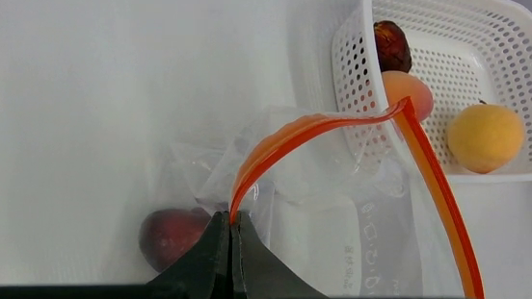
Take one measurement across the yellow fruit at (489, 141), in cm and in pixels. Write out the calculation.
Real size ≈ 8.0 cm
Endpoints: (467, 108), (504, 163)
Size in the image = √((504 − 467)² + (163 − 108)²) = 66 px
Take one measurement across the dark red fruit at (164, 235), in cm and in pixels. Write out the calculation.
Real size ≈ 6.2 cm
Endpoints: (143, 254), (196, 208)
Size in the image = √((196 − 143)² + (254 − 208)²) = 70 px
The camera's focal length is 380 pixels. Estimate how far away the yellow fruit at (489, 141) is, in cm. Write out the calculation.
Distance = focal length × real size / size in the image = 380 × 8.0 / 66 = 46.1 cm
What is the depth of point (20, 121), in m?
0.30
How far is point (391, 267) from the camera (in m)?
0.42
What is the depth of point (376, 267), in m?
0.41
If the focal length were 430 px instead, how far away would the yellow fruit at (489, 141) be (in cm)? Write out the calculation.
Distance = focal length × real size / size in the image = 430 × 8.0 / 66 = 52.1 cm
